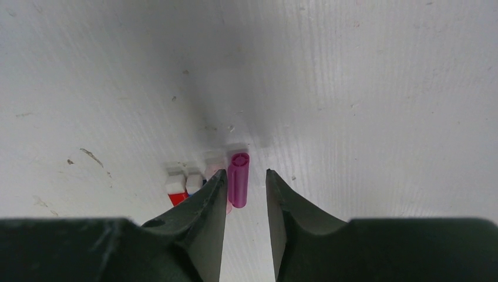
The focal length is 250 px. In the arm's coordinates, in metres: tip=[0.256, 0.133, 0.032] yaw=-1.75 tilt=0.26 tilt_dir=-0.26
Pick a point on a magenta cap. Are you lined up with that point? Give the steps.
Magenta cap: pixel (239, 163)
Where the gripper would land: (247, 161)
Offset right in the picture ≈ -0.005 m
Offset up in the picture ≈ -0.001 m
Picture right, in the arm's axes = (cos(yaw), sin(yaw)) = (cos(-1.75), sin(-1.75)) = (-0.178, -0.984)
Picture up, in the arm's axes = (-sin(yaw), cos(yaw)) = (0.984, -0.178)
Move = offset right × picture right + offset up × picture up = -0.005 × (-0.178, -0.984) + (-0.001) × (0.984, -0.178) = (0.000, 0.005) m
Target = tip + move = (0.256, 0.133) + (0.000, 0.005) = (0.256, 0.138) m
Distance to move = √(0.000² + 0.005²) = 0.005 m
Lined up (within 0.02 m)? 0.005 < 0.02, so yes
